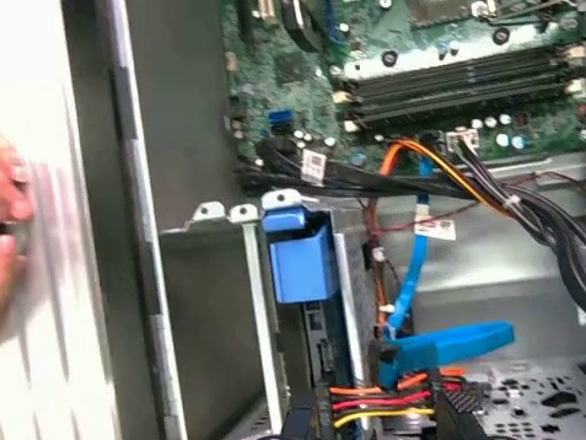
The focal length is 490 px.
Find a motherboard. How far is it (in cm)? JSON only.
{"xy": [372, 32], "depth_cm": 33.8}
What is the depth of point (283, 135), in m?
0.350
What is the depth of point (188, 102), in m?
0.289
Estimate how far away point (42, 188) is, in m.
0.419
